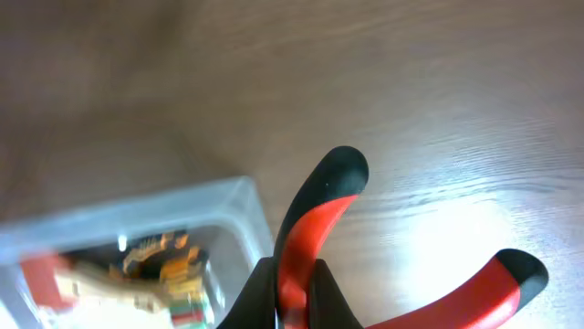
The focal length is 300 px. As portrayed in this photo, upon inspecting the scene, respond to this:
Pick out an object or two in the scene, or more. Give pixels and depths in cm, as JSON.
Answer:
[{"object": "red pliers", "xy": [315, 206], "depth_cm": 7.2}]

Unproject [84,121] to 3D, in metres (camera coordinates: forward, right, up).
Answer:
(0.271, -0.189, 0.039)

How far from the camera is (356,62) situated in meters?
0.247

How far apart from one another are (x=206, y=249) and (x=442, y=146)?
0.251 m

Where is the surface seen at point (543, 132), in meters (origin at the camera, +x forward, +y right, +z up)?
(0.260, 0.225, 0.028)

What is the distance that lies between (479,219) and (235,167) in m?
0.243

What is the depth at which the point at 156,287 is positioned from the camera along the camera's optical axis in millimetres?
294

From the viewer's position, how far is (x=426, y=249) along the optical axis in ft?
0.986

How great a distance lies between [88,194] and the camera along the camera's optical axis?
294 millimetres

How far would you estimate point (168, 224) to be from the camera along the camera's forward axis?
30.1cm

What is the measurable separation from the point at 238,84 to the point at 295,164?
0.288 ft

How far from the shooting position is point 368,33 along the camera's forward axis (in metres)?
0.240

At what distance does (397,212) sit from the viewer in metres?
0.289

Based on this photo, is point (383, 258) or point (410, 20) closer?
point (410, 20)

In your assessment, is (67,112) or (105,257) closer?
(67,112)

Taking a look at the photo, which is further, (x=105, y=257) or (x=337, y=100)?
(x=105, y=257)

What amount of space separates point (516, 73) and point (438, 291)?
0.741 feet

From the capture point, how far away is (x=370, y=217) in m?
0.292
